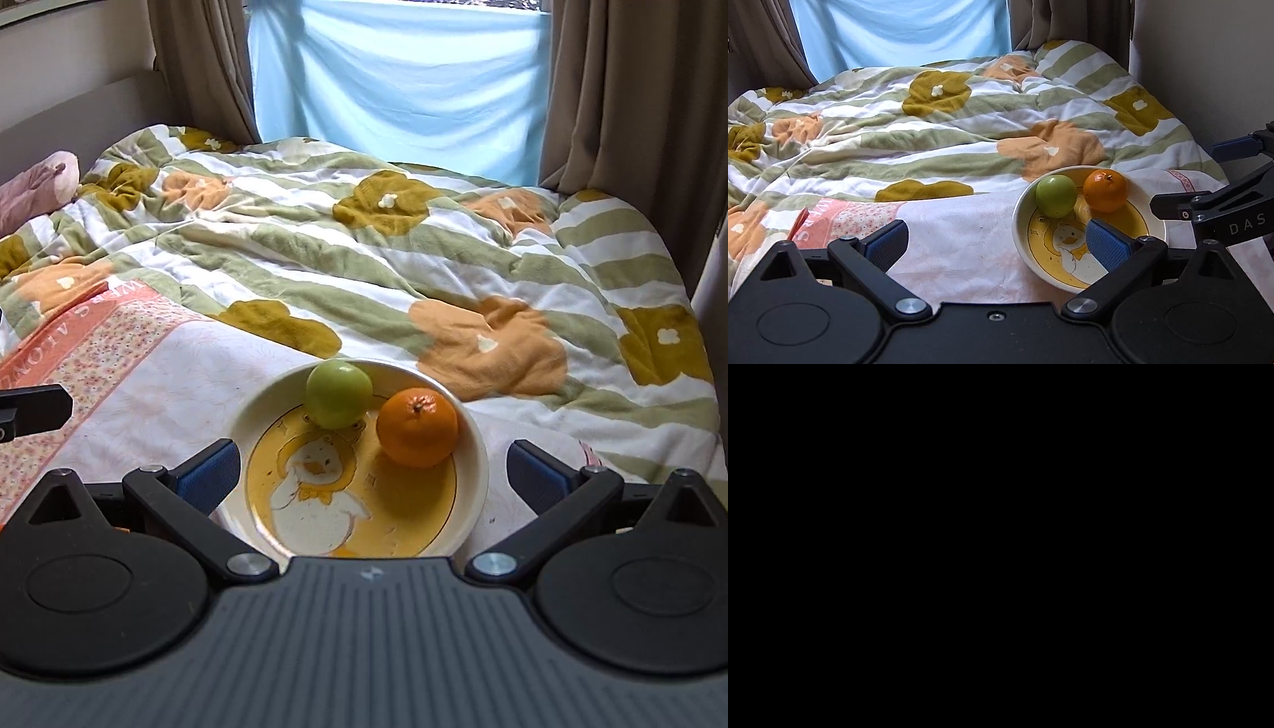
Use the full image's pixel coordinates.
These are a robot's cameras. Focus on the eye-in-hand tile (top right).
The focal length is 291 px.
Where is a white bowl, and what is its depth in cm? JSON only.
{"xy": [1024, 248], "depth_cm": 32.2}
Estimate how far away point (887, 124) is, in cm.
92.0
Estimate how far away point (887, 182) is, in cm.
74.2
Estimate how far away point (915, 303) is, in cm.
6.2
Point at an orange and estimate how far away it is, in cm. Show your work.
Pixel: (1104, 190)
Opposite edges: (1105, 169), (1105, 213)
Span in pixels = 213 - 169 = 44 px
True span ≈ 5.7 cm
Depth = focal length · true span / span in pixels = 291 · 5.7 / 44 = 37.7 cm
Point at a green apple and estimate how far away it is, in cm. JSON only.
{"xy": [1055, 195], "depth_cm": 35.5}
